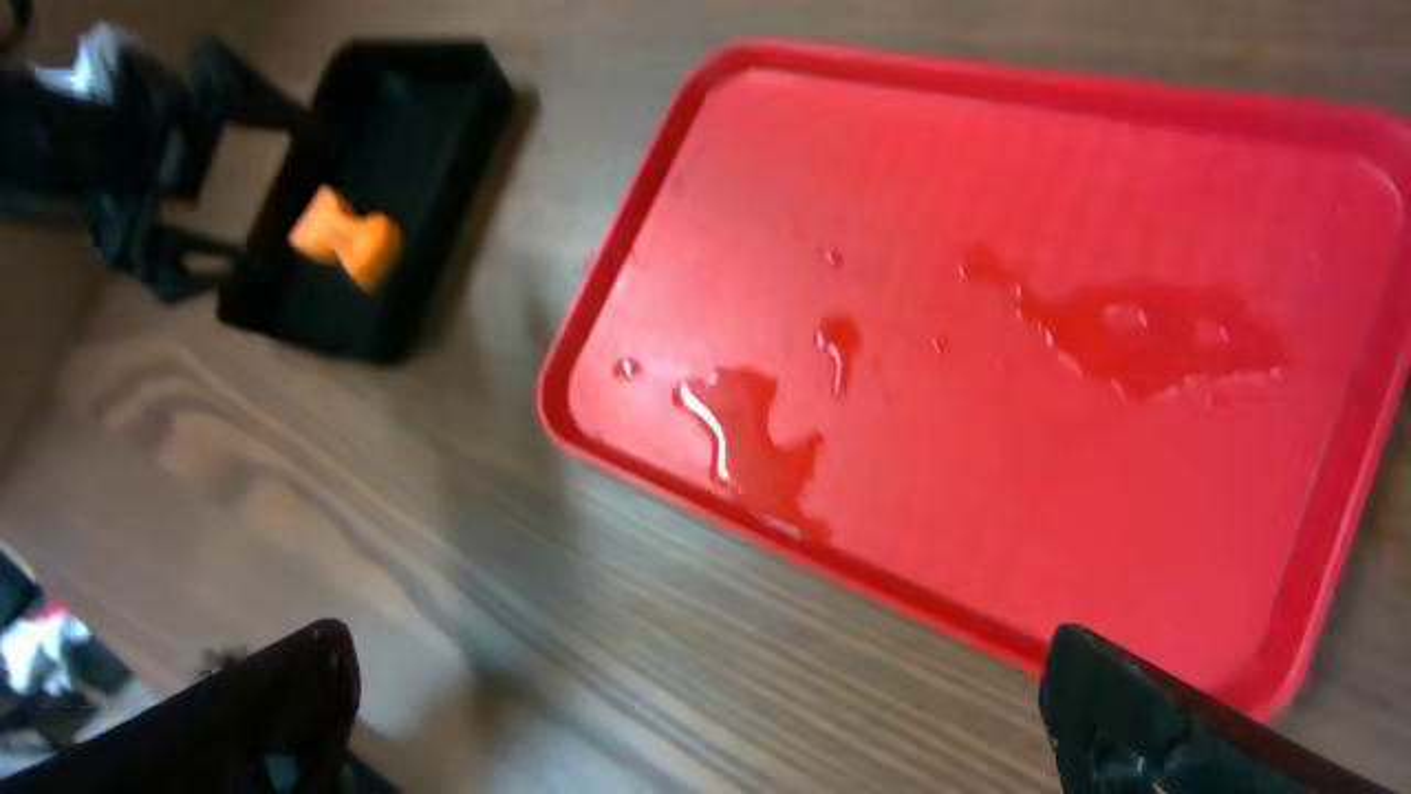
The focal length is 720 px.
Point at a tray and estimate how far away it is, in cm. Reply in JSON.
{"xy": [982, 342], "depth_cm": 38.0}
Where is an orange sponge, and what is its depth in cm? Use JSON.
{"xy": [340, 239], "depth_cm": 55.4}
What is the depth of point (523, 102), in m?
0.57
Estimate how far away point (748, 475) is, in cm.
40.7
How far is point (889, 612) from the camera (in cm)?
36.1
